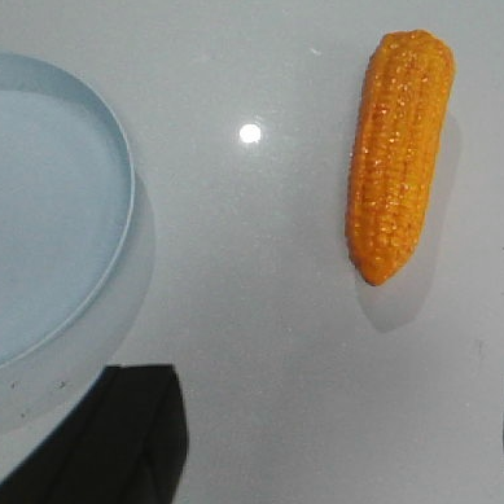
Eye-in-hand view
**Question:** In the real world, how long is the corn @ (410, 71)?
**Answer:** 13.3 cm

**Question:** I'm about to grab the corn @ (410, 71). How wide is it?
**Answer:** 4.1 cm

